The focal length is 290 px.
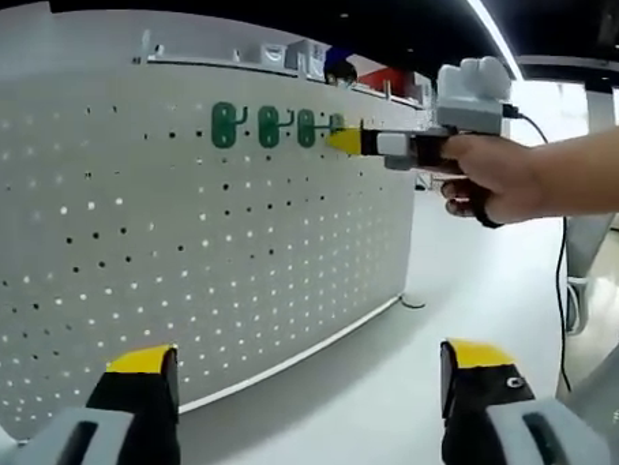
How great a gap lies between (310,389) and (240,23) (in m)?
3.299

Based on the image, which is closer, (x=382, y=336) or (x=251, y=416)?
(x=251, y=416)

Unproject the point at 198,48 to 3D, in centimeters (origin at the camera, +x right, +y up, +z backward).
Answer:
(-108.8, 177.7, -224.3)

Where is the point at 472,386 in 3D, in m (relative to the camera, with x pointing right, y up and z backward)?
(0.052, -0.050, -0.072)

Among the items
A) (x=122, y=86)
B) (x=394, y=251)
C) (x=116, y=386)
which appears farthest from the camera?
(x=394, y=251)

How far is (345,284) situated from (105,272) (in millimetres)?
324

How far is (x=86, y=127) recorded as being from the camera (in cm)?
16.8

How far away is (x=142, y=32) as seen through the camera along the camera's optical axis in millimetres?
1834

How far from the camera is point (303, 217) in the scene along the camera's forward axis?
343mm

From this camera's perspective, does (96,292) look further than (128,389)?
Yes

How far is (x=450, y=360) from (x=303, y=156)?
0.901 feet

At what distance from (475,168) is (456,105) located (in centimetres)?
6.0

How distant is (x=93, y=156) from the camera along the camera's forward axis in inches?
7.03

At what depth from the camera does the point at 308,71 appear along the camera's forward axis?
262.1 cm

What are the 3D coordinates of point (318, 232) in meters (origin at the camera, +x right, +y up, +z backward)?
(0.011, 0.000, -0.365)

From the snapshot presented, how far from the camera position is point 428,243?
88.2 cm

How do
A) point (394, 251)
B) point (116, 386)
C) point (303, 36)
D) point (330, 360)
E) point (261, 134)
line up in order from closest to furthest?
point (116, 386) → point (261, 134) → point (330, 360) → point (394, 251) → point (303, 36)

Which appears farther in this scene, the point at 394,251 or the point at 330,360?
the point at 394,251

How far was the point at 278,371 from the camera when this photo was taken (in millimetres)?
370

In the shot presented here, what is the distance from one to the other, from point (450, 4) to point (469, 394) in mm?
3916

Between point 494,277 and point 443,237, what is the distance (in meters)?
0.338

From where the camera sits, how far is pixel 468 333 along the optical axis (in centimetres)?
42.3

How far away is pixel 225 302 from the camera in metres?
0.296
